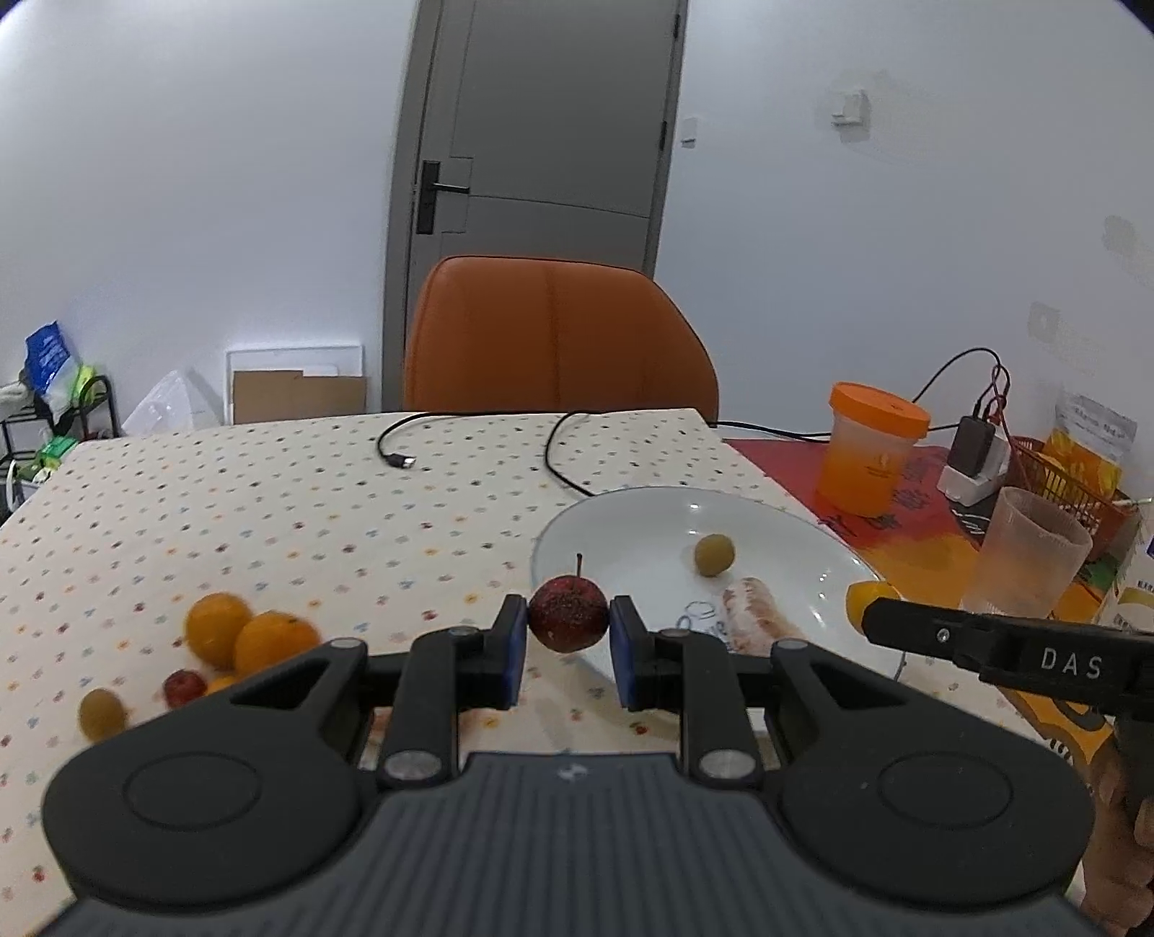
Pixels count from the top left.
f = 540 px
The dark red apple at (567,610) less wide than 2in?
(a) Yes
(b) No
(a)
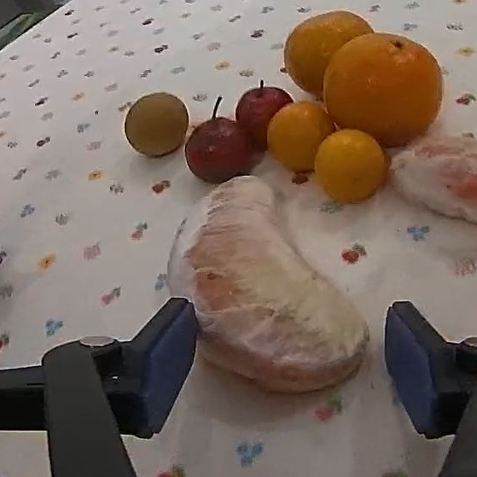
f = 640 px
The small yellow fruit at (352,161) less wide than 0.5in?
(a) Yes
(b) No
(b)
